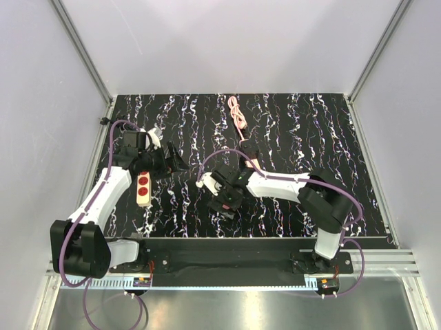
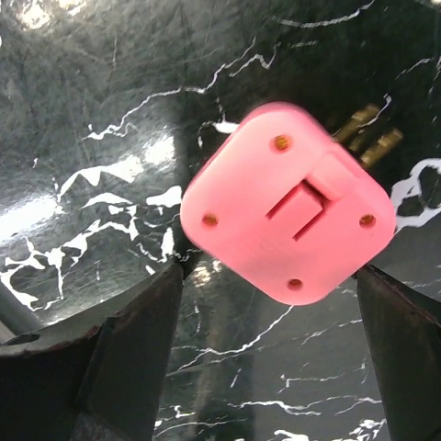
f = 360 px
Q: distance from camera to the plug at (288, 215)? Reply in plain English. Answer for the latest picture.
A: Estimated at 120 mm.
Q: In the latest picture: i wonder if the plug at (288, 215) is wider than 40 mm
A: Yep
